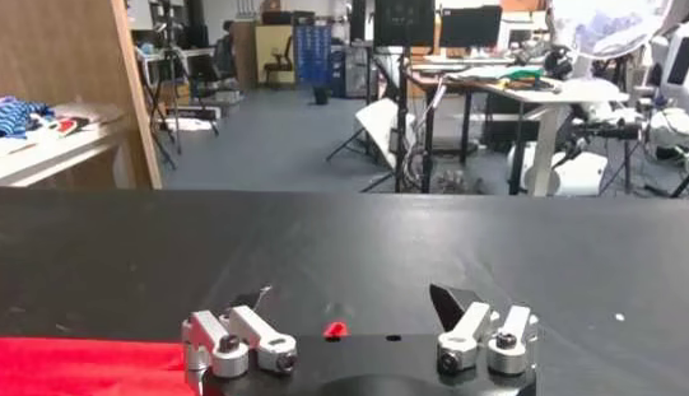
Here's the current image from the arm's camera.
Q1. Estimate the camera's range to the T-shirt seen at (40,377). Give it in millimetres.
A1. Approximately 273 millimetres

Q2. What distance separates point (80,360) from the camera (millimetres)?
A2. Approximately 287 millimetres

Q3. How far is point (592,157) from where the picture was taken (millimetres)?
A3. Approximately 2665 millimetres

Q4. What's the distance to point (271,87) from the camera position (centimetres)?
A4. Approximately 708.9 centimetres

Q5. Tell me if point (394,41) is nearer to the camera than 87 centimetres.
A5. No

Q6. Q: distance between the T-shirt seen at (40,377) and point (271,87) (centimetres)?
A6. Approximately 717.9 centimetres

